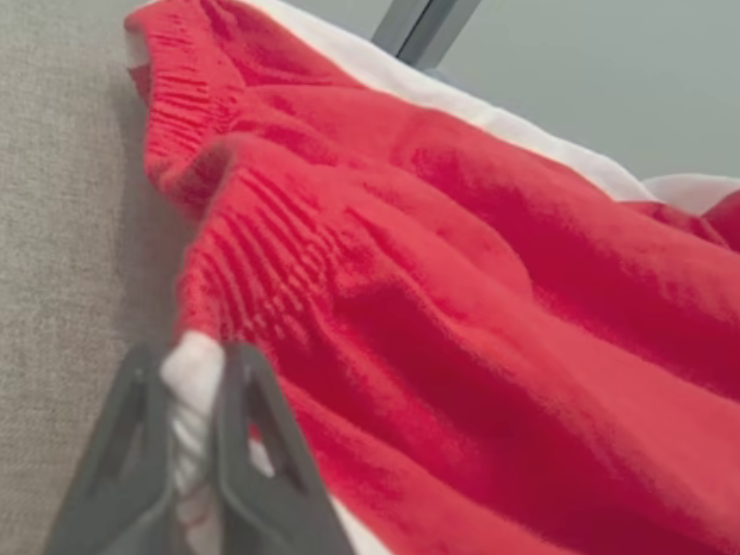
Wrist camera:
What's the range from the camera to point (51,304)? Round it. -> 17 centimeters.
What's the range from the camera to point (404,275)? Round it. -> 17 centimeters.
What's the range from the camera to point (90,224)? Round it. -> 19 centimeters.
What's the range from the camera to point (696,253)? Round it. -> 24 centimeters.
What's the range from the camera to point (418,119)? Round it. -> 24 centimeters.
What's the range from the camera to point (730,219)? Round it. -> 31 centimeters.
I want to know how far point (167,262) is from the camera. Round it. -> 20 centimeters.
